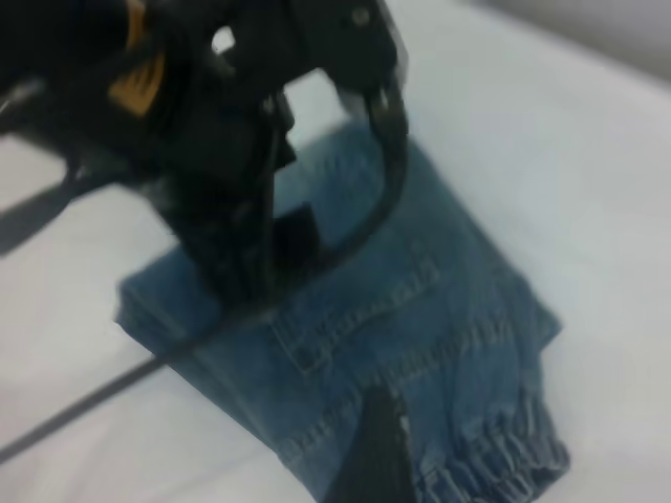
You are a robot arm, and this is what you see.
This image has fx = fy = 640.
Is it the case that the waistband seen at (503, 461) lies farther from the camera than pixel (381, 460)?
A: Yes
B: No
A
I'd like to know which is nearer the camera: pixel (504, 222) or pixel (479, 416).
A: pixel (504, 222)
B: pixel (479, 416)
B
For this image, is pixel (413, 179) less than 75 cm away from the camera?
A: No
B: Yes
B
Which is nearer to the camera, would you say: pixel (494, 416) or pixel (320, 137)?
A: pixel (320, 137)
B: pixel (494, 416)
B
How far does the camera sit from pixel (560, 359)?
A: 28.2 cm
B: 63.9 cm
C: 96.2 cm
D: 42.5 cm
D
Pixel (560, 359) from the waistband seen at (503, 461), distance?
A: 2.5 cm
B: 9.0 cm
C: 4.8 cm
B
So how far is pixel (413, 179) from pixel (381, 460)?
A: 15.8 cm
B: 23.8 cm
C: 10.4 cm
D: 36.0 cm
D
